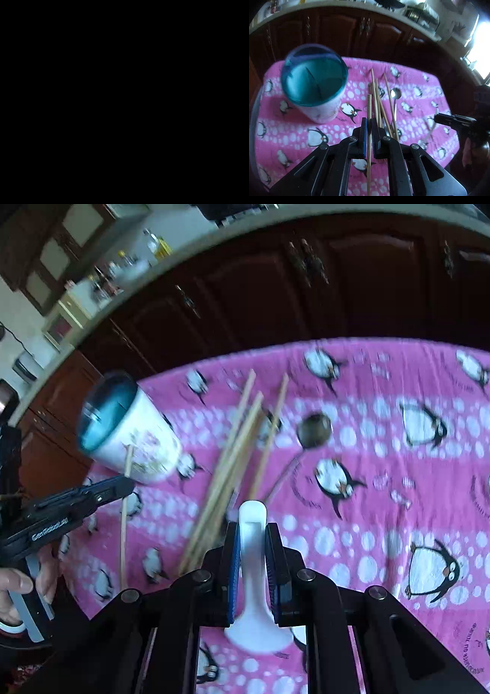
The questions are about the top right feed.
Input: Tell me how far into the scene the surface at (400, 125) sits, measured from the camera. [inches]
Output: That's 10.0 inches.
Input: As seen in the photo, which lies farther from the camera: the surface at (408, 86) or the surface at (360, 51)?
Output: That's the surface at (360, 51).
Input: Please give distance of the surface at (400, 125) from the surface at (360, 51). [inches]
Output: My estimate is 26.9 inches.
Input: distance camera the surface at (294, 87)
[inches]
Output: Estimated at 5.2 inches.
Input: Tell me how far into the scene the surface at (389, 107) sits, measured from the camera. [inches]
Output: 11.0 inches from the camera.
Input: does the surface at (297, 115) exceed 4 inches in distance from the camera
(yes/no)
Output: Yes
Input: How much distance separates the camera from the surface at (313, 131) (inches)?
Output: That's 7.1 inches.
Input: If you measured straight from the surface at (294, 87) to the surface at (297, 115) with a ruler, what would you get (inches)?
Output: Best guess: 3.6 inches.
